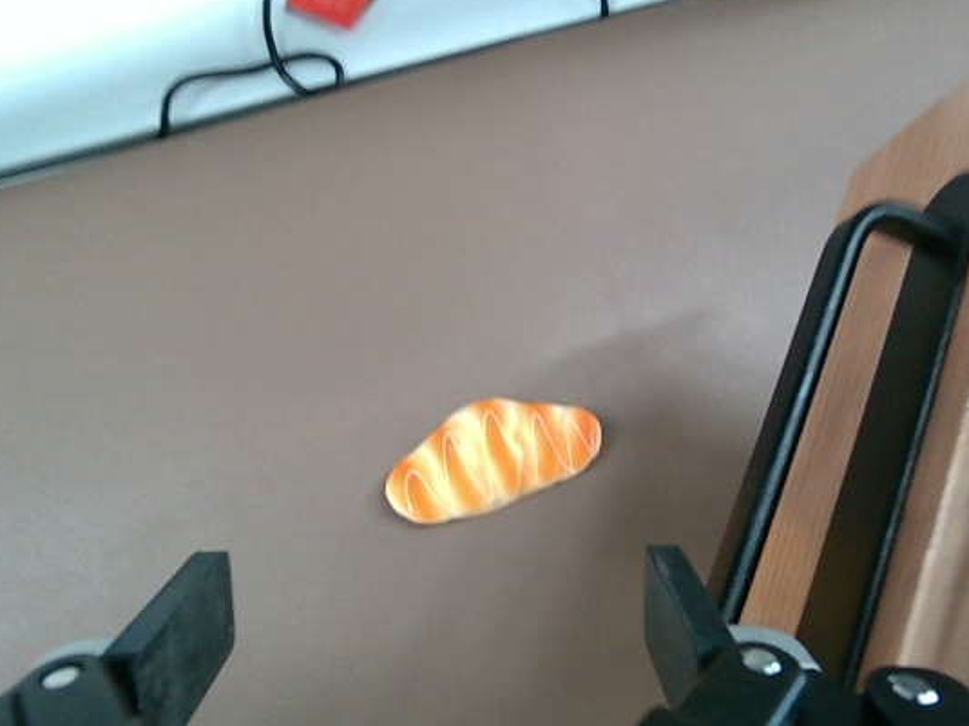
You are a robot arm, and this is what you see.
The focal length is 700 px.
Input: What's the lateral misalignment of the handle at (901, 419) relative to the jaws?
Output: 5.0in right
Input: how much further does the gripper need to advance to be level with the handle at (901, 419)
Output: 1.3in
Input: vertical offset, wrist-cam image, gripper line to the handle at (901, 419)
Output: 0.6in up
